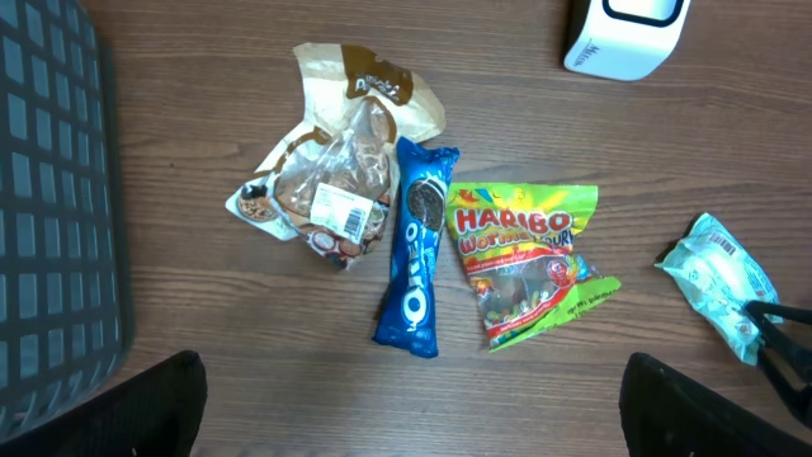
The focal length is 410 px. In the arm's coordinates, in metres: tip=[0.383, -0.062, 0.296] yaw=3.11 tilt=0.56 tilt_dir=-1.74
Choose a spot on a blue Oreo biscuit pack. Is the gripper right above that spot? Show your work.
Blue Oreo biscuit pack: pixel (404, 331)
Spot straight below the gripper: (377, 296)
Offset right in the picture ≈ 0.022 m
Offset up in the picture ≈ -0.028 m
Picture right, in the arm's axes = (cos(yaw), sin(yaw)) = (cos(3.11), sin(3.11)) = (-1.000, 0.032)
Picture up, in the arm's axes = (-sin(yaw), cos(yaw)) = (-0.032, -1.000)
Move = offset right · picture right + offset up · picture up = 0.022 · (-1.000, 0.032) + (-0.028) · (-0.032, -1.000) = (-0.021, 0.029) m
New position = tip + move = (0.383, -0.062) + (-0.021, 0.029) = (0.362, -0.033) m
Distance to move = √((-0.021)² + 0.029²) = 0.036 m
Lined up (within 0.02 m)? 0.036 ≥ 0.02, so no
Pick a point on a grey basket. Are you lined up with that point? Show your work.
Grey basket: pixel (66, 337)
Spot straight below the gripper: (377, 296)
Offset right in the picture ≈ -0.209 m
Offset up in the picture ≈ -0.022 m
Picture right, in the arm's axes = (cos(yaw), sin(yaw)) = (cos(3.11), sin(3.11)) = (-1.000, 0.032)
Picture up, in the arm's axes = (-sin(yaw), cos(yaw)) = (-0.032, -1.000)
Move = offset right · picture right + offset up · picture up = -0.209 · (-1.000, 0.032) + (-0.022) · (-0.032, -1.000) = (0.210, 0.015) m
New position = tip + move = (0.383, -0.062) + (0.210, 0.015) = (0.593, -0.047) m
Distance to move = √(0.210² + 0.015²) = 0.211 m
Lined up (within 0.02 m)? 0.211 ≥ 0.02, so no
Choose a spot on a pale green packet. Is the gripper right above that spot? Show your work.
Pale green packet: pixel (717, 273)
Spot straight below the gripper: (377, 296)
Offset right in the picture ≈ 0.316 m
Offset up in the picture ≈ 0.025 m
Picture right, in the arm's axes = (cos(yaw), sin(yaw)) = (cos(3.11), sin(3.11)) = (-1.000, 0.032)
Picture up, in the arm's axes = (-sin(yaw), cos(yaw)) = (-0.032, -1.000)
Move = offset right · picture right + offset up · picture up = 0.316 · (-1.000, 0.032) + 0.025 · (-0.032, -1.000) = (-0.317, -0.015) m
New position = tip + move = (0.383, -0.062) + (-0.317, -0.015) = (0.066, -0.077) m
Distance to move = √((-0.317)² + (-0.015)²) = 0.317 m
Lined up (within 0.02 m)? 0.317 ≥ 0.02, so no
